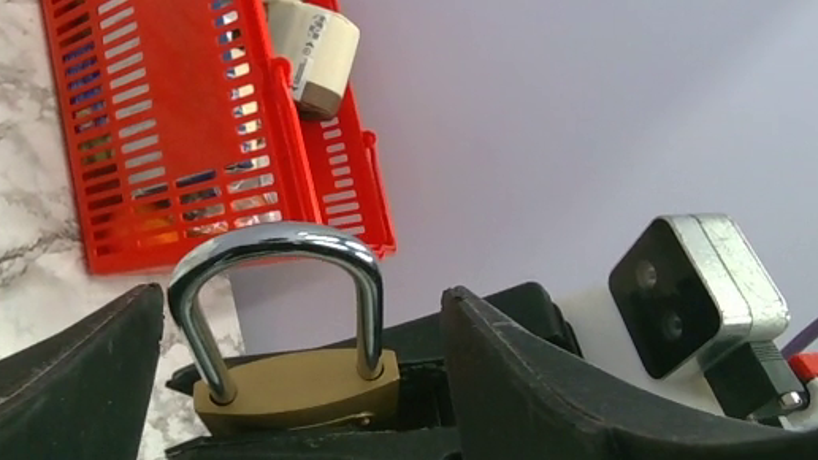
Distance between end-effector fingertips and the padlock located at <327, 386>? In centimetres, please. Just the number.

3.6

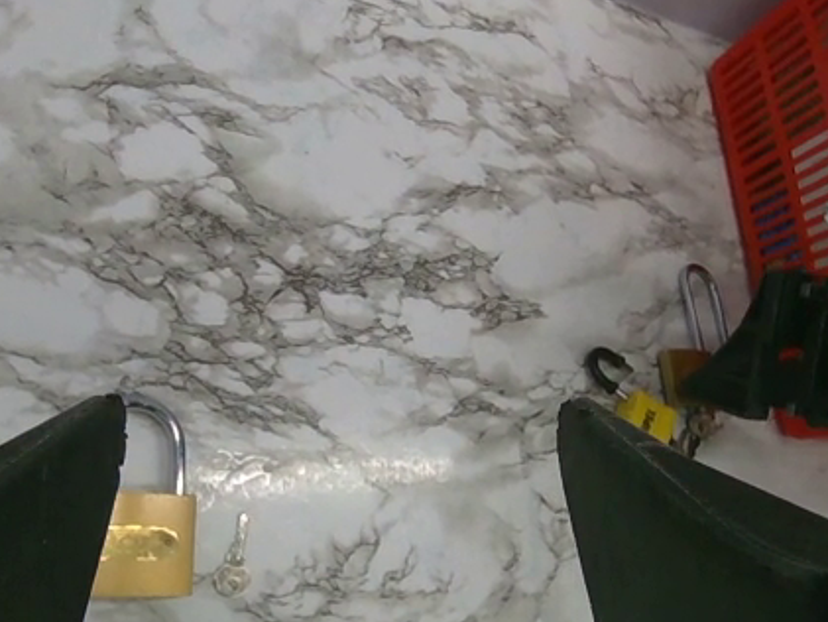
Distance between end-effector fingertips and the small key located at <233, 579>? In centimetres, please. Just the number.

29.5

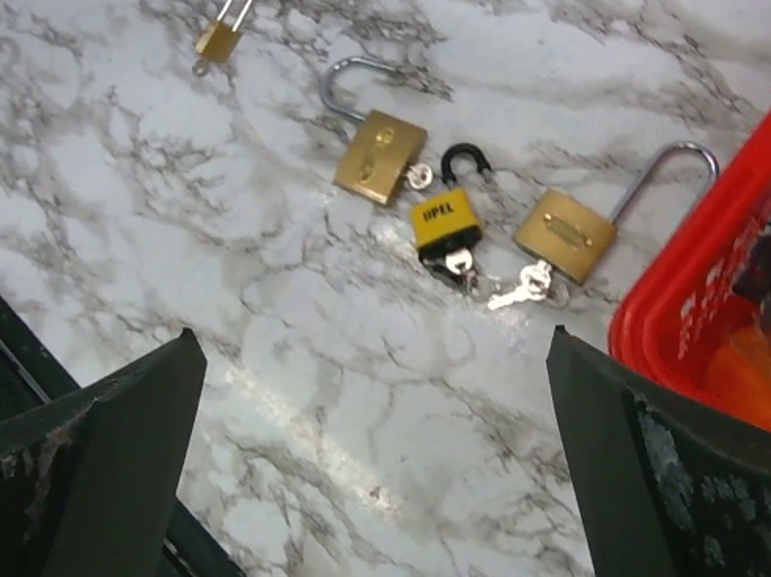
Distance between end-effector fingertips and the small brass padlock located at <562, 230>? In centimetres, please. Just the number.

30.4

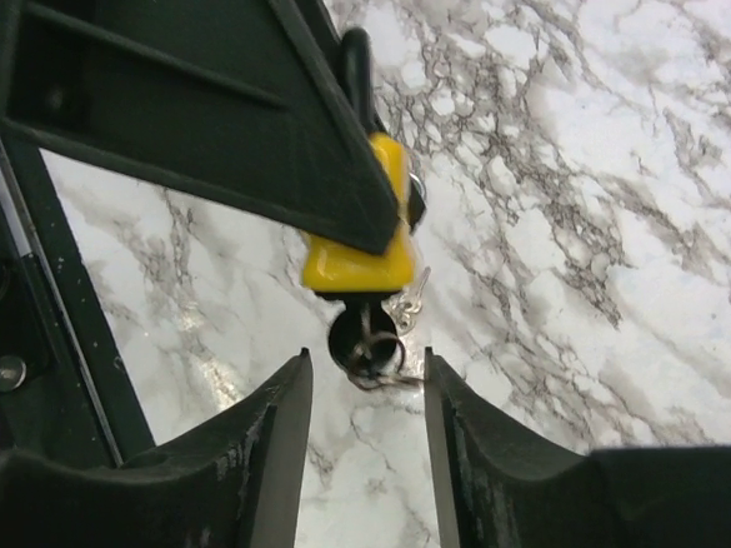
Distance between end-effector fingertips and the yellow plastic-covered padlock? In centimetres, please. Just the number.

4.5

